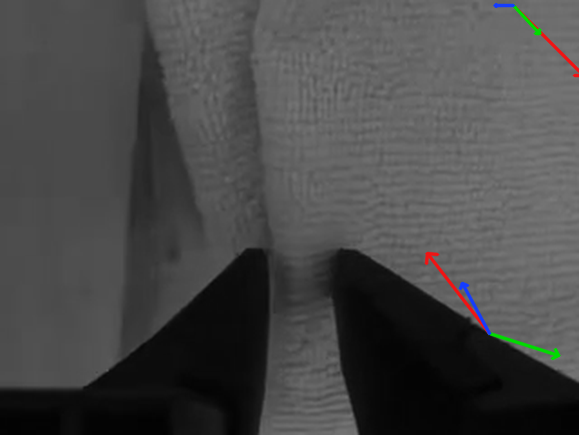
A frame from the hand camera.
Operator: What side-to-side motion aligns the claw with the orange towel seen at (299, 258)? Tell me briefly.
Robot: Estimate: 0.3 centimeters left.
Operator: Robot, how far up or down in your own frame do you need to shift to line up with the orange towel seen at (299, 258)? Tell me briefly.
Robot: That's 0.6 centimeters up, gripper frame.
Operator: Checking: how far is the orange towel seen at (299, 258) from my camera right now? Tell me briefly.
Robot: Roughly 10.6 centimeters.
